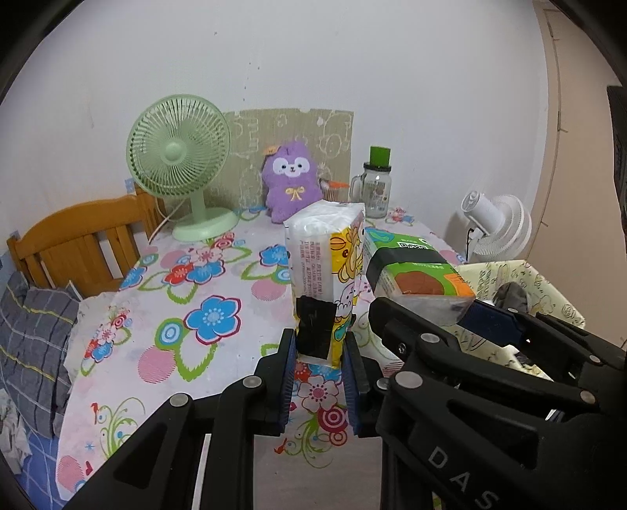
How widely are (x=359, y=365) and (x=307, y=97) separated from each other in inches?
26.49

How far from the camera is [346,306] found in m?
0.10

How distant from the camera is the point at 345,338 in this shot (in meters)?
0.11

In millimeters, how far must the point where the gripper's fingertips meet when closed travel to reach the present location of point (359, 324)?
190

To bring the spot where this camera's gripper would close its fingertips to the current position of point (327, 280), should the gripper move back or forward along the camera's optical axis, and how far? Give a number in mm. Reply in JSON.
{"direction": "back", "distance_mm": 41}

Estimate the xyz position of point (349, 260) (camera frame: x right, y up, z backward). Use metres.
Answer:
(0.012, 0.005, -0.089)

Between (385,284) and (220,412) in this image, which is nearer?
(220,412)

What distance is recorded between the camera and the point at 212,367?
24.5 centimetres

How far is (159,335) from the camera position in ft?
0.90

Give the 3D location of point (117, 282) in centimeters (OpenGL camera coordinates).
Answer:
(-71.0, -3.0, -64.8)

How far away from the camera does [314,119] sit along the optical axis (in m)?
0.56

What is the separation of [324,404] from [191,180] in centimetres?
44.1

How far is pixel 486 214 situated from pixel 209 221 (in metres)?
0.83

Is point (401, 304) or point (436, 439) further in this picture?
point (401, 304)

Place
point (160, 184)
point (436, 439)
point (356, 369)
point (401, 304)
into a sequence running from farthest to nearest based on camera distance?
1. point (160, 184)
2. point (401, 304)
3. point (356, 369)
4. point (436, 439)

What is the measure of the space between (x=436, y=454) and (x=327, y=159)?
706 millimetres

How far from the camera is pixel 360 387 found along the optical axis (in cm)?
7.2

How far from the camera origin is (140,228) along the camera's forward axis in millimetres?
596

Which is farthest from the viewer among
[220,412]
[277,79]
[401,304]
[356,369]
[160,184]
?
[277,79]

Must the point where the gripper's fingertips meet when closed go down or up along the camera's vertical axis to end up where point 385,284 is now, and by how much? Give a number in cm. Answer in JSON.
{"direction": "up", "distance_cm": 2.9}

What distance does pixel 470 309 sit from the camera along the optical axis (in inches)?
4.63

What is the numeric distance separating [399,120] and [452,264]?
1.570 ft

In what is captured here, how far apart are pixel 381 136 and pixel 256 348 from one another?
2.191ft

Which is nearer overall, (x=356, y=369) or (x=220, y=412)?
(x=220, y=412)

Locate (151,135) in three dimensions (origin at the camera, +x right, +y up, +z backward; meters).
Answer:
(-0.305, 0.257, -0.313)

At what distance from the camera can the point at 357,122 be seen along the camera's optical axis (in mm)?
588

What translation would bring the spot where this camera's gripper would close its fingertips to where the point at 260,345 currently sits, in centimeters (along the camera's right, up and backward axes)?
(-6.7, -5.1, -14.6)
